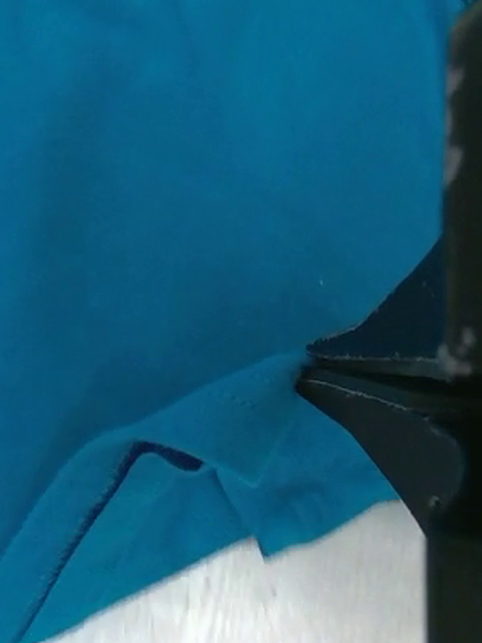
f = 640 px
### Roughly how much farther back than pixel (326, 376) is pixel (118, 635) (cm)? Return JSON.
{"estimate_cm": 4.6}

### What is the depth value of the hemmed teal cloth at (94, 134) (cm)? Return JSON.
{"estimate_cm": 19.2}

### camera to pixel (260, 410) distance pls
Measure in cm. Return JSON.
{"estimate_cm": 17.8}

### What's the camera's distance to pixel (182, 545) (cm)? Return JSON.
{"estimate_cm": 17.8}

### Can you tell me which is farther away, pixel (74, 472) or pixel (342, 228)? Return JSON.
{"estimate": "pixel (342, 228)"}

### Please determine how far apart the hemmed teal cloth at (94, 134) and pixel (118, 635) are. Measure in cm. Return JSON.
{"estimate_cm": 14.4}

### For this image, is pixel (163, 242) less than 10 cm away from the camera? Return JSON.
{"estimate": false}

